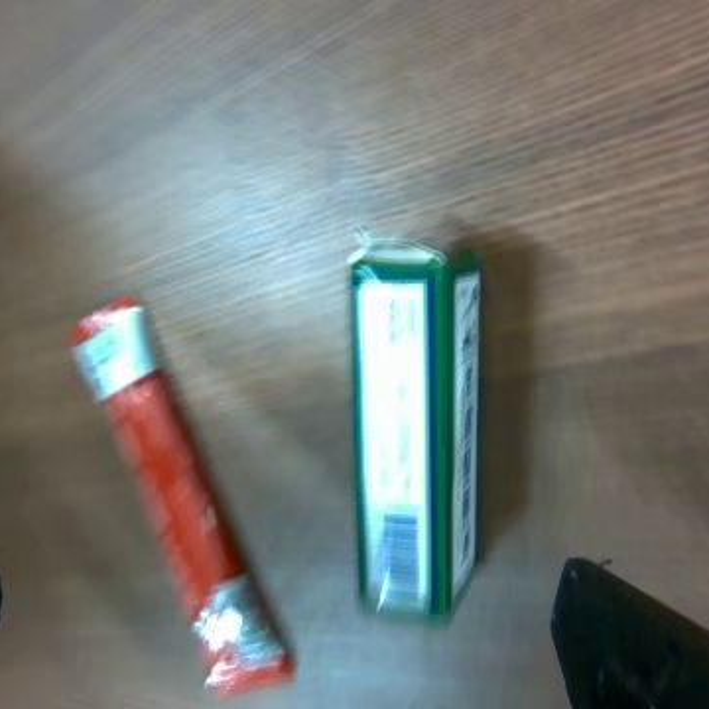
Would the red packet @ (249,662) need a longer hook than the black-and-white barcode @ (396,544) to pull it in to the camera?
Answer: yes
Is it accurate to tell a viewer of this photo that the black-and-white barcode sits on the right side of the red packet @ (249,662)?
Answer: yes
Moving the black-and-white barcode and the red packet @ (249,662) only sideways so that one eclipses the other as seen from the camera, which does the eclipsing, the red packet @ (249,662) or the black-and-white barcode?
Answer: the black-and-white barcode
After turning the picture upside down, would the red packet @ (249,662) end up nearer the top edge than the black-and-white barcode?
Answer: yes
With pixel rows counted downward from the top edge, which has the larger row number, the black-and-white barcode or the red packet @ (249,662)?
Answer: the red packet
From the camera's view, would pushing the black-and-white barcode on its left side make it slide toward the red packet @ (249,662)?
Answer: no
